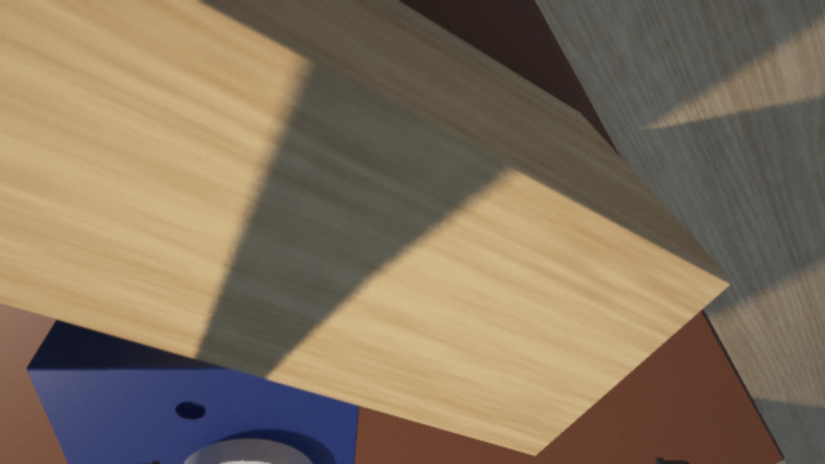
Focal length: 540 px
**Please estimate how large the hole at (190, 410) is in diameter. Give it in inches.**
0.4 in.

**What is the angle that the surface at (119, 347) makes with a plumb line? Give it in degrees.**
0°.

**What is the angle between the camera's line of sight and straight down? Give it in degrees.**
36°.

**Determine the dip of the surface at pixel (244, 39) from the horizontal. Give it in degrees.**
0°.

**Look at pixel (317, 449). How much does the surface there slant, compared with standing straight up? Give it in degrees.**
90°.

